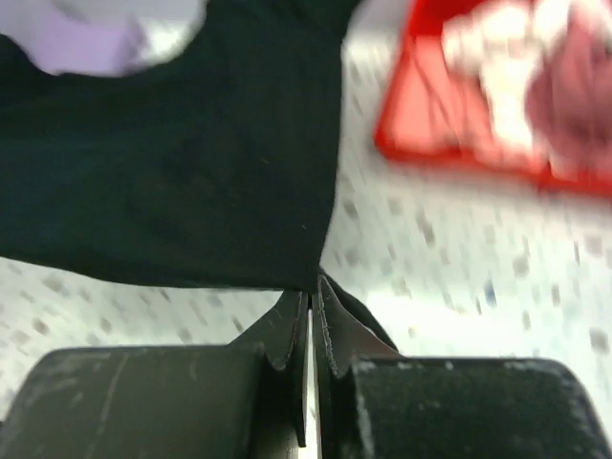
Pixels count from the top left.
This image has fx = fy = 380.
> How much distance lies between the spot at pixel [327, 252] and the spot at pixel [584, 39], point to point in centimetres?
About 37.6 cm.
> Need depth of the spot at pixel [377, 185] from the camera. Answer in centimetres.
About 53.5 cm.
> Work out how far the spot at pixel [385, 192] is from the camera's viewpoint. Answer in centimetres.
About 52.9 cm.
> Which lies at the greater depth: the spot at pixel [327, 252] or the spot at pixel [200, 395]?
The spot at pixel [327, 252].
> From the camera, how far is the spot at pixel [584, 39] in centimetres?
About 39.8 cm.
